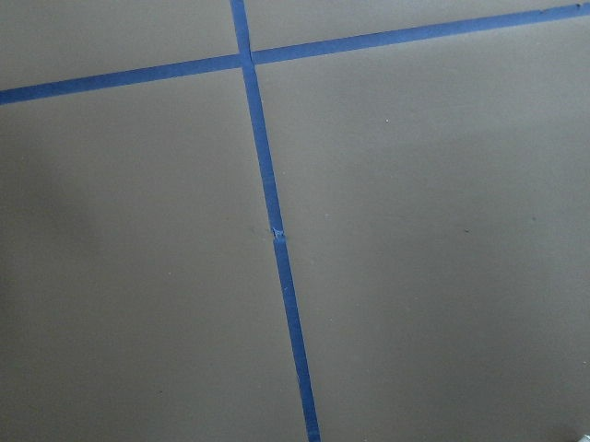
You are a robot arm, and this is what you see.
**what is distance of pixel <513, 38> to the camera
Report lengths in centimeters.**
33.4 centimeters

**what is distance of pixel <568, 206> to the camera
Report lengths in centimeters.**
34.9 centimeters

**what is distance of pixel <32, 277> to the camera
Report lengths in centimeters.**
32.3 centimeters

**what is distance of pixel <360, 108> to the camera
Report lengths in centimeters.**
33.0 centimeters

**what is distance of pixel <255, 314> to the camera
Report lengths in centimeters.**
33.8 centimeters

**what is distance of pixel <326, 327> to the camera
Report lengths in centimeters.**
34.3 centimeters

